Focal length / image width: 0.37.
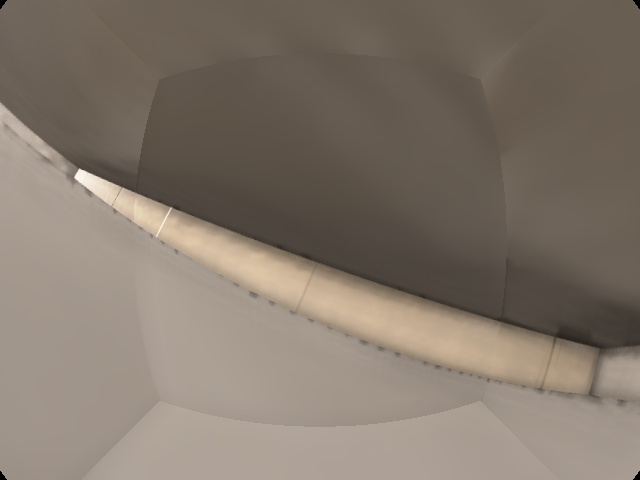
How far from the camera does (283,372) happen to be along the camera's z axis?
3.23 inches

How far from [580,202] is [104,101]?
431 millimetres

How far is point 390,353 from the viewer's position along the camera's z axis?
342 millimetres

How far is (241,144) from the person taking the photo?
0.577 ft

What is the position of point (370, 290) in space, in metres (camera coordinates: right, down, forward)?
(0.104, 0.104, 0.475)

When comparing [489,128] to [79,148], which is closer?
[489,128]

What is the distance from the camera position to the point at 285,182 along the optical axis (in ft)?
0.699

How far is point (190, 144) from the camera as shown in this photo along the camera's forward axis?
20.7cm

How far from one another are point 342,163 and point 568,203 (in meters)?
0.145

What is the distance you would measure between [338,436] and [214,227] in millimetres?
681

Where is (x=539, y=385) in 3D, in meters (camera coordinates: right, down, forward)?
(0.478, 0.317, 0.286)

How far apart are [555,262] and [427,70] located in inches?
7.18

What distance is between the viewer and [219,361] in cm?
6.4

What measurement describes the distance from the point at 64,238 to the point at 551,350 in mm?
726

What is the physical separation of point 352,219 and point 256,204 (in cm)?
14.4

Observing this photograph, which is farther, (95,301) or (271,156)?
(271,156)

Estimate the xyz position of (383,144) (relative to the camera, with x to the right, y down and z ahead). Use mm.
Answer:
(34, -52, 119)

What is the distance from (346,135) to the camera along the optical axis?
4.90 inches

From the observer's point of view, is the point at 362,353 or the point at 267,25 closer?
the point at 267,25

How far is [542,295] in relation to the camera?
0.608ft

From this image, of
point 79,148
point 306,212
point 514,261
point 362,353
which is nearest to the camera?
point 514,261

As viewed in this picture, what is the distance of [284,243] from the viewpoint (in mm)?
477

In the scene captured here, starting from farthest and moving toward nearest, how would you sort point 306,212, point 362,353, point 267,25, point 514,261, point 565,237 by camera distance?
point 306,212, point 362,353, point 514,261, point 565,237, point 267,25
